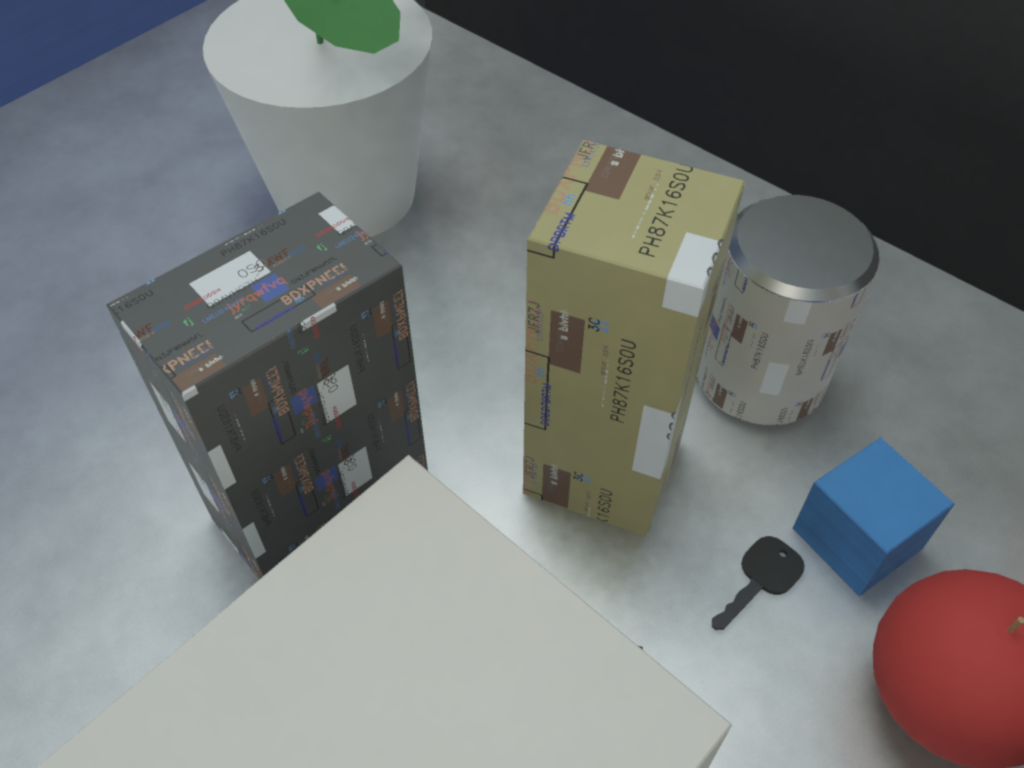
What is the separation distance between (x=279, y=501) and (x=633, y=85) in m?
0.626

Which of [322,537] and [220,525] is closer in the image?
[322,537]

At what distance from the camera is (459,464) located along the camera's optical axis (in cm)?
52.4

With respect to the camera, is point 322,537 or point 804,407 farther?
point 804,407

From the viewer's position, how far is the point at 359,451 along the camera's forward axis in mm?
448

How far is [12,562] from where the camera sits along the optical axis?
488mm

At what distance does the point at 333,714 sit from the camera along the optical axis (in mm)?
351

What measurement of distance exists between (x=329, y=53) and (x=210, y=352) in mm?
266

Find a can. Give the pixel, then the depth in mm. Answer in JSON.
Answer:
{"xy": [785, 307], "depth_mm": 462}

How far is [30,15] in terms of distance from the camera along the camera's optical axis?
69.7 centimetres

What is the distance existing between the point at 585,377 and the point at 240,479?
151 millimetres

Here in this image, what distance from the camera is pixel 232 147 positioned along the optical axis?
688 millimetres

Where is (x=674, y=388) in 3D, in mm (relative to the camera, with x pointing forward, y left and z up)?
(398, -67, -2)

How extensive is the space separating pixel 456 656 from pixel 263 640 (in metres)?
0.074

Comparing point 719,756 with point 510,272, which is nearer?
point 719,756

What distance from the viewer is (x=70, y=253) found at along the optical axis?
0.623 m

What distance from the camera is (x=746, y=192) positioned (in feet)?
2.163

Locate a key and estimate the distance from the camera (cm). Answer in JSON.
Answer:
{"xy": [763, 575], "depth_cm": 48.1}

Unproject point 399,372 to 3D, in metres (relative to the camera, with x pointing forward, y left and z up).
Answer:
(0.431, 0.050, 0.005)
